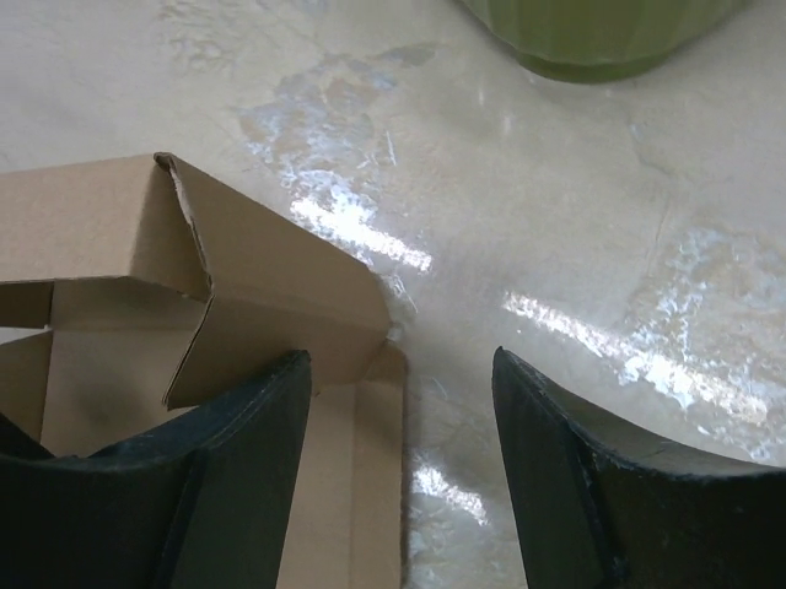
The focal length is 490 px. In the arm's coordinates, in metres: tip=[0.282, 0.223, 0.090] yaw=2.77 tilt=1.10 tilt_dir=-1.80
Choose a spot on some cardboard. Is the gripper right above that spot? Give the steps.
Cardboard: pixel (129, 252)
Where the gripper would land: (443, 374)
Offset right in the image ~ -0.040 m
Offset up in the image ~ 0.018 m
Image right, in the arm's axes = (cos(yaw), sin(yaw)) = (cos(2.77), sin(2.77)) = (-0.932, 0.363)
Image up, in the arm's axes = (-sin(yaw), cos(yaw)) = (-0.363, -0.932)
Move = offset right * image right + offset up * image up = -0.040 * (-0.932, 0.363) + 0.018 * (-0.363, -0.932) = (0.031, -0.031) m
Goal = tip + move = (0.282, 0.223) + (0.031, -0.031) = (0.313, 0.192) m
Length of the move = sqrt(0.031**2 + (-0.031)**2) = 0.044 m
Lined up (within 0.02 m)? 0.044 >= 0.02, so no
